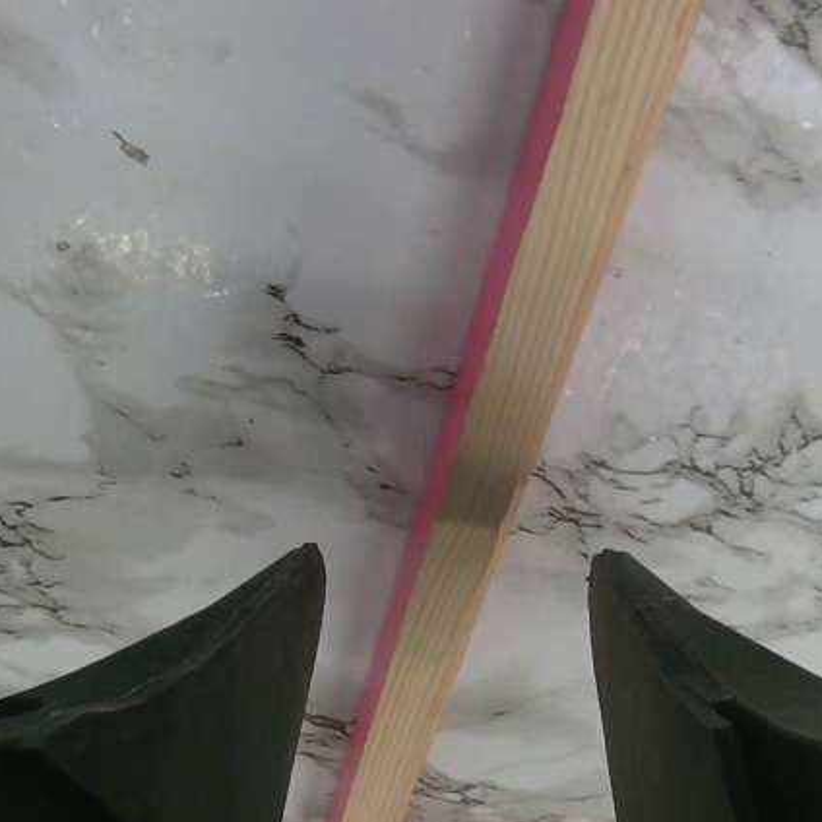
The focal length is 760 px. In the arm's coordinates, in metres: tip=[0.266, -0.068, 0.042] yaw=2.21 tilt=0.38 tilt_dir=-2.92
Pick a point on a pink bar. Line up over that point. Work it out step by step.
Pink bar: pixel (569, 39)
Where the gripper would land: (450, 519)
Gap right in the picture ≈ 0.023 m
Gap up in the picture ≈ 0.090 m
Picture right, in the arm's axes = (cos(yaw), sin(yaw)) = (cos(2.21), sin(2.21)) = (-0.597, 0.803)
Picture up, in the arm's axes = (-sin(yaw), cos(yaw)) = (-0.803, -0.597)
Move = gap right · picture right + gap up · picture up = 0.023 · (-0.597, 0.803) + 0.090 · (-0.803, -0.597) = (-0.086, -0.035) m
New position = tip + move = (0.266, -0.068) + (-0.086, -0.035) = (0.180, -0.103) m
Distance to move = √((-0.086)² + (-0.035)²) = 0.093 m
Already lined up (within 0.02 m)? 0.093 ≥ 0.02, so no
